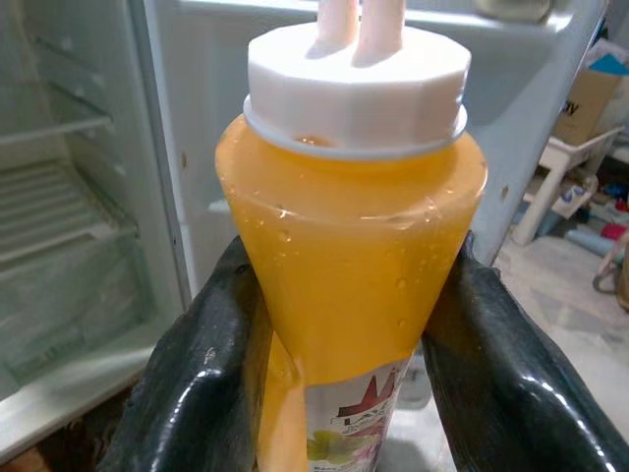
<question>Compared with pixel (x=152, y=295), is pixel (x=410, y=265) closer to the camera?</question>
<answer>yes</answer>
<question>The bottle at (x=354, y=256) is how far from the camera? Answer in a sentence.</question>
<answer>As far as I can tell, the bottle at (x=354, y=256) is 58 mm from the camera.</answer>
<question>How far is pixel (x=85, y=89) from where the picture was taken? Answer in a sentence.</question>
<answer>The camera sees pixel (x=85, y=89) at a depth of 545 mm.</answer>
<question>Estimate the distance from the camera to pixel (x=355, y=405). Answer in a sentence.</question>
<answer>The depth of pixel (x=355, y=405) is 94 mm.</answer>
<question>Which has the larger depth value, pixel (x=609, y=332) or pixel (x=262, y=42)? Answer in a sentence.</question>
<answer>Between pixel (x=262, y=42) and pixel (x=609, y=332), the one that lies farther from the camera is pixel (x=609, y=332).</answer>
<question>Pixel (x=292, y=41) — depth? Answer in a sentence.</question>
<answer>The range from the camera to pixel (x=292, y=41) is 66 mm.</answer>
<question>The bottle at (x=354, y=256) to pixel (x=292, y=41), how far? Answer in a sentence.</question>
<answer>The direct distance between the bottle at (x=354, y=256) and pixel (x=292, y=41) works out to 37 mm.</answer>
